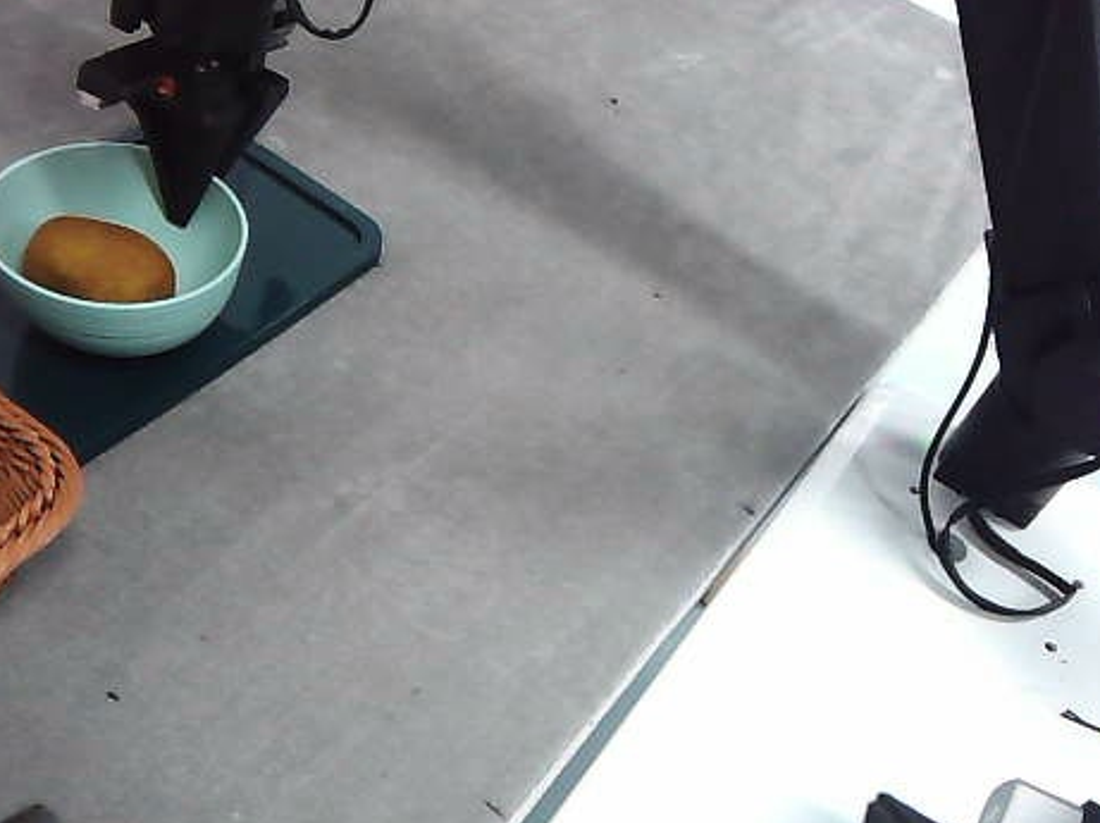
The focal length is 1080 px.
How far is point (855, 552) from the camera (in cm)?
54.9
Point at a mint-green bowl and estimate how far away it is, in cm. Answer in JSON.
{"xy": [96, 180], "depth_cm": 54.5}
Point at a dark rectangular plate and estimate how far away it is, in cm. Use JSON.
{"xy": [313, 244], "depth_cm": 60.8}
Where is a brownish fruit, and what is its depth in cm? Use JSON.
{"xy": [91, 258], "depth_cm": 50.3}
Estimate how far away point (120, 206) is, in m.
0.555
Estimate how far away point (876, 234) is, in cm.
72.1
